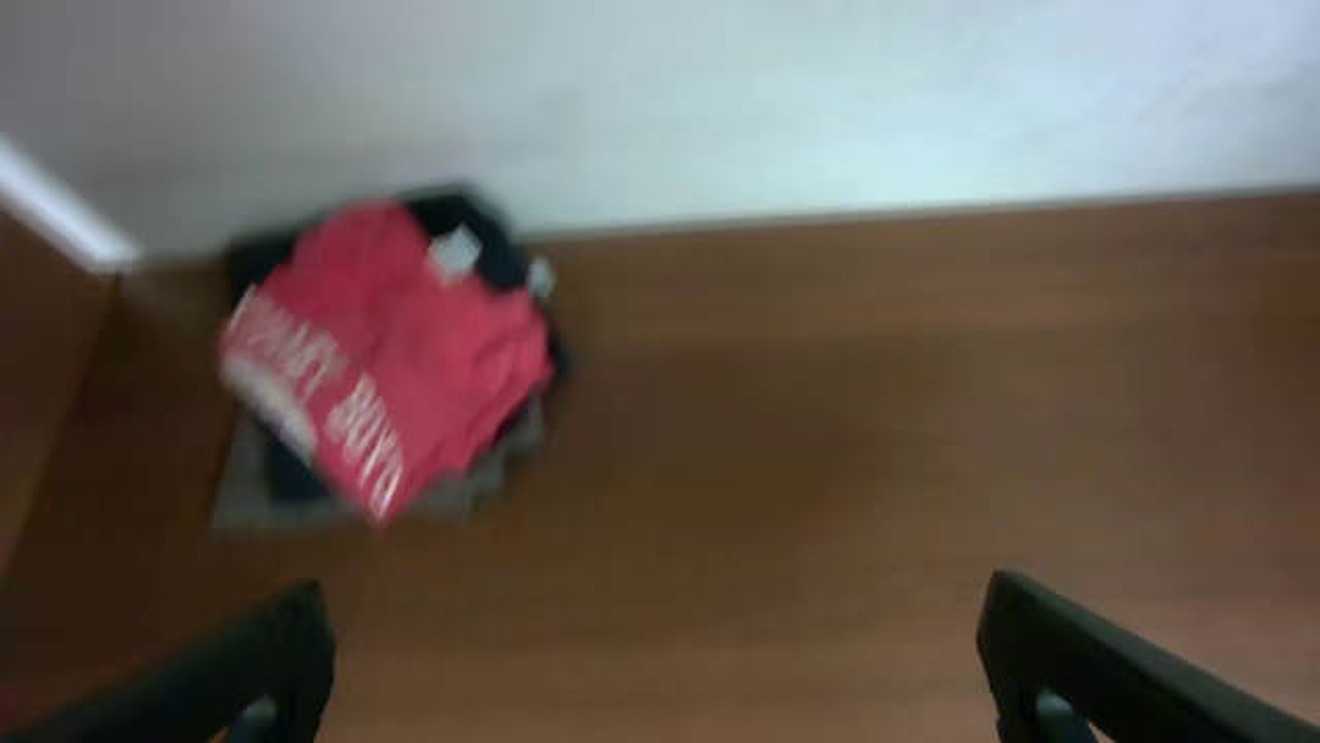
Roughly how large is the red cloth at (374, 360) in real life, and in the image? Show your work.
Actual size: about 19.1 cm
Edges: (295, 446), (449, 281)
Size in pixels = sqrt((449 - 295)^2 + (446 - 281)^2) = 226 px
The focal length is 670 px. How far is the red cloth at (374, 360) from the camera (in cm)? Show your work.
Distance = focal length * actual size / size in pixels = 670 * 19.1 / 226 = 56.6 cm
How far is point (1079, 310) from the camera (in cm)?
66.0
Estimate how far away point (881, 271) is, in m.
0.692
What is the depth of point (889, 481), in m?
0.591
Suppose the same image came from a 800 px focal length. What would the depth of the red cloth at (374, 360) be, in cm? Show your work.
Distance = focal length * actual size / size in pixels = 800 * 19.1 / 226 = 67.6 cm
